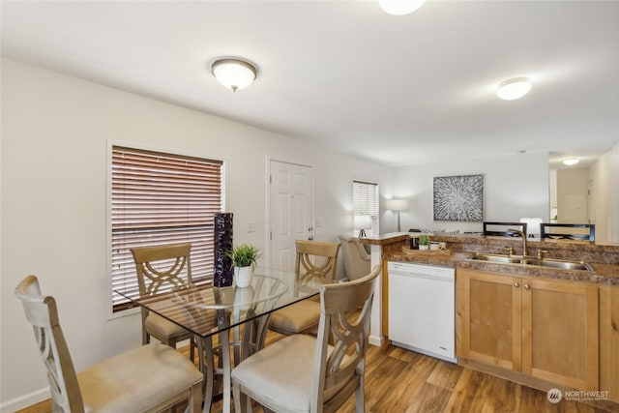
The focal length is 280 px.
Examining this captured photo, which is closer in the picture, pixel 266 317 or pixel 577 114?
pixel 266 317

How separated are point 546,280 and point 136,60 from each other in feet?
10.6

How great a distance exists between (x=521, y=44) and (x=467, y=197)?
175 inches

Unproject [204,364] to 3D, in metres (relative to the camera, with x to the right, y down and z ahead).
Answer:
(-0.72, 1.08, 1.90)

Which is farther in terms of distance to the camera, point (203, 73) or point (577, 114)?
point (577, 114)

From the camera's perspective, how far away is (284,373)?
1319 millimetres

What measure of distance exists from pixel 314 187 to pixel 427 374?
277 cm

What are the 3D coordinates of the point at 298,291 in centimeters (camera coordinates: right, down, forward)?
(-8, 58, 187)

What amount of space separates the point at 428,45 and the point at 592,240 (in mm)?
2203

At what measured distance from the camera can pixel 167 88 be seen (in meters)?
2.31

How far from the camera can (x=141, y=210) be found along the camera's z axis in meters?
2.45

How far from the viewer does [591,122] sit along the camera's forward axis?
3.26 m

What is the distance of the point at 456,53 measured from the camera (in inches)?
71.7

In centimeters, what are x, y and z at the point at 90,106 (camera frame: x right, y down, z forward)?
(-172, -78, 216)

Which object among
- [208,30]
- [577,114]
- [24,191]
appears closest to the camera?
[208,30]

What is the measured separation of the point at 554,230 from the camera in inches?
242

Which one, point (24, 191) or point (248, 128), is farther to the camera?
point (248, 128)

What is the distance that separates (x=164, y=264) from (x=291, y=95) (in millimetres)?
1919

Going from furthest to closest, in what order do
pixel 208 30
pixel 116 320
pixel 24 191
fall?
pixel 116 320, pixel 24 191, pixel 208 30

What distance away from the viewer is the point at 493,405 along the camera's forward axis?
1.85 meters

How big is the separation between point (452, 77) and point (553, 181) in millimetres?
7736

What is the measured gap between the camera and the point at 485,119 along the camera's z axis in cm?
316

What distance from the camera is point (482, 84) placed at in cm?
228
